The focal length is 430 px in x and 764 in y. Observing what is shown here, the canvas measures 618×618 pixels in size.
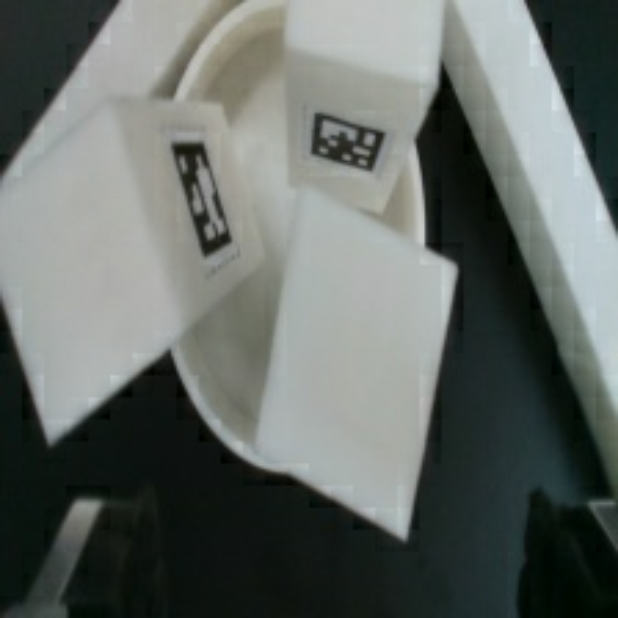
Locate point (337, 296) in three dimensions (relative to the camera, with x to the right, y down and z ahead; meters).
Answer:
(0.005, -0.001, 0.094)

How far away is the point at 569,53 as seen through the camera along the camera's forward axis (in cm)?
19.2

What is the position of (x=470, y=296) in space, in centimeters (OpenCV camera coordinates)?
(7.1, -0.2, 19.7)

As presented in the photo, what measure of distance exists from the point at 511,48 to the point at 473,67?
0.045ft

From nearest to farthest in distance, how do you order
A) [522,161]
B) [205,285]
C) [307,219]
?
1. [307,219]
2. [205,285]
3. [522,161]

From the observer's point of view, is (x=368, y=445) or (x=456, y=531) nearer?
(x=368, y=445)

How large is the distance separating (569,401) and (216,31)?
0.178 meters

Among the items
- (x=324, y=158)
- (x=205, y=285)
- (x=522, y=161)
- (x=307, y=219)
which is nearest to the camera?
(x=307, y=219)

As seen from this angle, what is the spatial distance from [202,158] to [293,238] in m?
0.057

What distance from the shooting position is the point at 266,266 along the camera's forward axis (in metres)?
0.188

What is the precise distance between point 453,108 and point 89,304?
15.3 cm

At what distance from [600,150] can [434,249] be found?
0.078m

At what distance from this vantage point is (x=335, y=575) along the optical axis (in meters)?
0.203

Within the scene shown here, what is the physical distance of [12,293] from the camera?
103mm

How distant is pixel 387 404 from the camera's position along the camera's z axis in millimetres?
94

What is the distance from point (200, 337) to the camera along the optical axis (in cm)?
18.5

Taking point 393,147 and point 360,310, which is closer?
point 360,310

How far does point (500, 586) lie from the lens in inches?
8.08

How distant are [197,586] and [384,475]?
0.448 ft

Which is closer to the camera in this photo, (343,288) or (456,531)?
(343,288)

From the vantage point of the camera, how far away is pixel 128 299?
0.104 m

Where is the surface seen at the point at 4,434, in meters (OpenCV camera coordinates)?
(-0.137, 0.033, 0.193)

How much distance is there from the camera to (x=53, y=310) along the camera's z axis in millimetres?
104
